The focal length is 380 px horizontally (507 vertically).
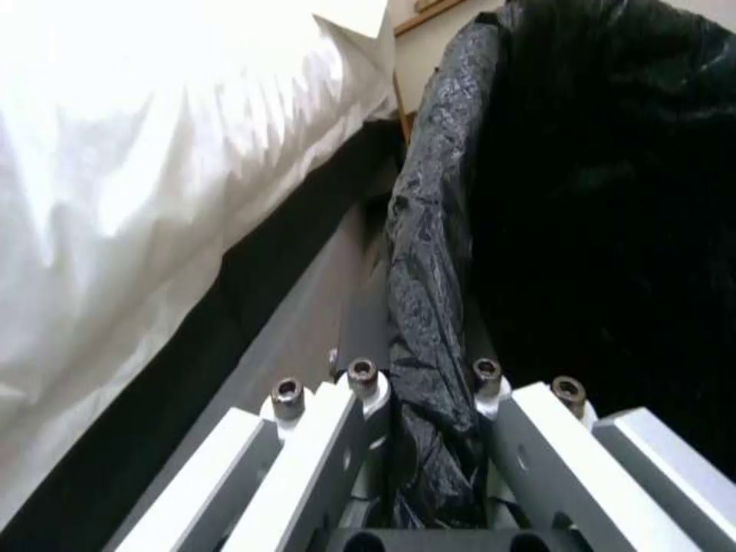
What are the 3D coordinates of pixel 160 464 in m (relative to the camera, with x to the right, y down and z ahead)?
(-0.215, 0.143, 0.383)

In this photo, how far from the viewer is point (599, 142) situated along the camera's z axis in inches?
6.75

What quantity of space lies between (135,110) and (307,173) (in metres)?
0.357

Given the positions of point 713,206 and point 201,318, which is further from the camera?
point 201,318

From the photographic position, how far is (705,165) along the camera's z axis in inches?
6.43

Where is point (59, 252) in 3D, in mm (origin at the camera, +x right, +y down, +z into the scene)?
(-231, -15, 276)

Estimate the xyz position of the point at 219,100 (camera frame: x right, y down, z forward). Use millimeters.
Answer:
(-180, -160, 448)

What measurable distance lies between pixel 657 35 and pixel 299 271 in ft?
1.852

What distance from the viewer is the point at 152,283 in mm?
347

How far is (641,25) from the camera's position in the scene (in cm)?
14.6

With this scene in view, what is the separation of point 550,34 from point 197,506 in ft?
0.515

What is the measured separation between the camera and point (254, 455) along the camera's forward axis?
0.262 ft

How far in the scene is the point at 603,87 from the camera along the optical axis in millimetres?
158

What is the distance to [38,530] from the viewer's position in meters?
0.280

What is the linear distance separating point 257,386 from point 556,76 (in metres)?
0.437

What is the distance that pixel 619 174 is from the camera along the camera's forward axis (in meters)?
0.177

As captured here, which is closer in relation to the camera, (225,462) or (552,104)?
(225,462)

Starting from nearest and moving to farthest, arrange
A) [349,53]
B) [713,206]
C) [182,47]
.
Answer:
[713,206] → [182,47] → [349,53]

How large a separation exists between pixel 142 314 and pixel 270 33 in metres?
0.404

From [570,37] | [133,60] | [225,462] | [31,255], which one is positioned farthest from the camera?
[133,60]

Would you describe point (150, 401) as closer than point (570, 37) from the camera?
No

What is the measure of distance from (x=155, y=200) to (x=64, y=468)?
0.589ft

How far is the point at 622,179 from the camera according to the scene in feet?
0.583
